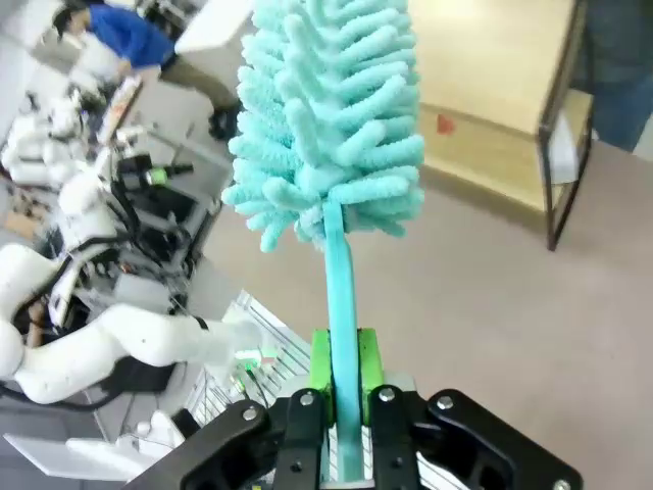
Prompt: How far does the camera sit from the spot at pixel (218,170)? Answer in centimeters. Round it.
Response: 261 centimeters

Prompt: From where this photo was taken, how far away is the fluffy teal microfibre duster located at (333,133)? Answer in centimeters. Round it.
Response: 14 centimeters

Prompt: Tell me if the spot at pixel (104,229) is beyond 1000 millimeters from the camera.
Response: no

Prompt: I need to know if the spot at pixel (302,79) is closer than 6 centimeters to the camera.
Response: no

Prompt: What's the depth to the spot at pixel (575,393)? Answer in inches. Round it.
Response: 17 inches

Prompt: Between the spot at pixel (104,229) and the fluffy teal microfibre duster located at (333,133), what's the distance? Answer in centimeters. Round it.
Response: 80 centimeters

